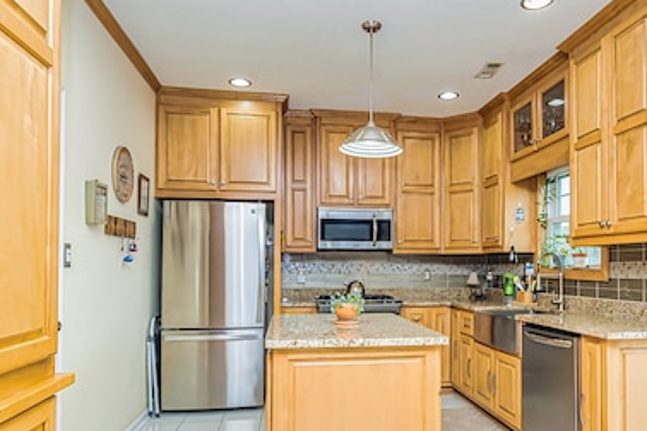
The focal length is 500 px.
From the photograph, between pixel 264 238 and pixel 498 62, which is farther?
pixel 264 238

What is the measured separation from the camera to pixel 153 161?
421 cm

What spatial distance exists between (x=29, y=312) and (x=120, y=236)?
2202 mm

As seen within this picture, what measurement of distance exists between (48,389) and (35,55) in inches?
31.3

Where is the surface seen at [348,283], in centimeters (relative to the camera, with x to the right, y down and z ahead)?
(27, 71, 508)

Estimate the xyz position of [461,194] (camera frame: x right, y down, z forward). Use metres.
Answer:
(1.36, -0.20, 4.84)

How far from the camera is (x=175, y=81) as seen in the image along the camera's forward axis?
13.7ft

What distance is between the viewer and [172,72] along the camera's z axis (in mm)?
3985

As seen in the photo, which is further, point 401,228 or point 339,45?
point 401,228

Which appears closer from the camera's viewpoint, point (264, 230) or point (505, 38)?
point (505, 38)

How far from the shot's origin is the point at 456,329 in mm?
4472

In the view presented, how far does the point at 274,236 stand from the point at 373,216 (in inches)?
38.9

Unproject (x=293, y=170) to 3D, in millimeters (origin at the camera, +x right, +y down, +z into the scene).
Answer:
(-259, -405, 4806)

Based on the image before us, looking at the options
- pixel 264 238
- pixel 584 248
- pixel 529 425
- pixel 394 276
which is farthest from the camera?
pixel 394 276

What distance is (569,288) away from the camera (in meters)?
3.62

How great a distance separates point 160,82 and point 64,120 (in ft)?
5.62

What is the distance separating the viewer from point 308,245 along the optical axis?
4.76 m

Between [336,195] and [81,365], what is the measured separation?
8.93 ft

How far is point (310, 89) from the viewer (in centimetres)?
425

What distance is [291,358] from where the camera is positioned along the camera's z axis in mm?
2068

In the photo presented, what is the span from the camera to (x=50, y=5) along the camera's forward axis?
1.37 meters

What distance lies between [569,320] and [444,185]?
231 centimetres

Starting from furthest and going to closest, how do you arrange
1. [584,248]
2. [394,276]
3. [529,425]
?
[394,276]
[584,248]
[529,425]
